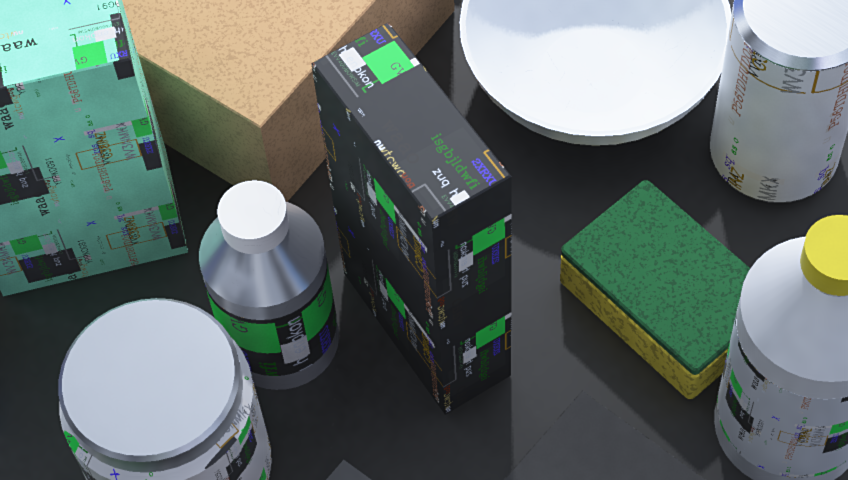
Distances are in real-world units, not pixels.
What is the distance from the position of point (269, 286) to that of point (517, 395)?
5.65 inches

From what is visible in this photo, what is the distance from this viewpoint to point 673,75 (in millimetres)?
959

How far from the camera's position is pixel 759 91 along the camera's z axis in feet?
2.789

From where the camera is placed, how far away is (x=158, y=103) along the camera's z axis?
92.3 cm

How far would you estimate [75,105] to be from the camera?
800 millimetres

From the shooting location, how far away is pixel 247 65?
88.7 cm

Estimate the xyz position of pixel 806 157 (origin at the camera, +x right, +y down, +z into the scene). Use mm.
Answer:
(186, -40, 887)

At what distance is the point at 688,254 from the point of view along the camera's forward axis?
875mm

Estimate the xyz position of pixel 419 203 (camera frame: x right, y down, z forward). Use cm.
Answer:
(-0.2, -1.4, 72.3)

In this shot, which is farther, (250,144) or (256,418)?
(250,144)

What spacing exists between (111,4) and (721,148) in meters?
0.314

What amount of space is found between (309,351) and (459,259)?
0.132 m

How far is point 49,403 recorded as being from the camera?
885 millimetres

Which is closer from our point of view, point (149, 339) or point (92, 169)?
point (149, 339)

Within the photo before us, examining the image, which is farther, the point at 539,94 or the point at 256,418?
the point at 539,94

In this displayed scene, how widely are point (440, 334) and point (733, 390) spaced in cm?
13.3

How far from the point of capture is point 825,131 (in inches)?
34.31
